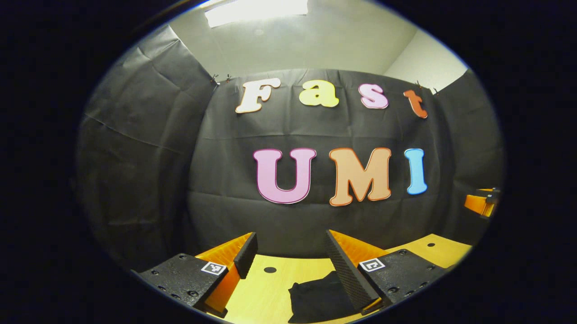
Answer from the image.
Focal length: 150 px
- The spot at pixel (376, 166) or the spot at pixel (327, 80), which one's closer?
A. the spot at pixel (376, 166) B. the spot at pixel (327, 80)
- A
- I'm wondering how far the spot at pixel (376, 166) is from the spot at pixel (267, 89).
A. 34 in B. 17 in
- A
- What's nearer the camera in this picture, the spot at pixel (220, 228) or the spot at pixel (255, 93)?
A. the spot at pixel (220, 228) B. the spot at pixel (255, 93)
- A
